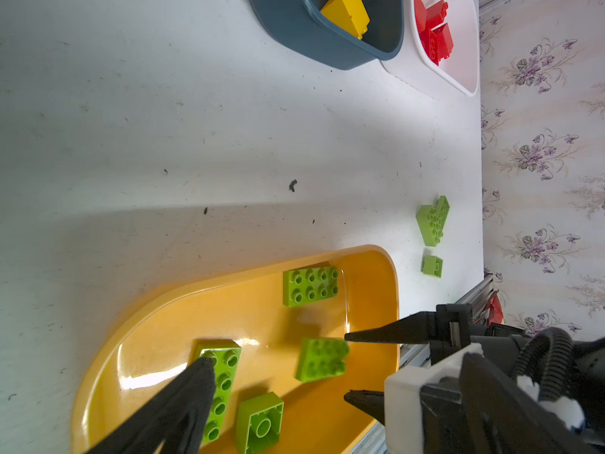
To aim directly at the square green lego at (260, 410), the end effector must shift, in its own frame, down.
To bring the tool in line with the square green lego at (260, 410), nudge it left.
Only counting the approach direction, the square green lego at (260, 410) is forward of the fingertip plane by 58 mm.
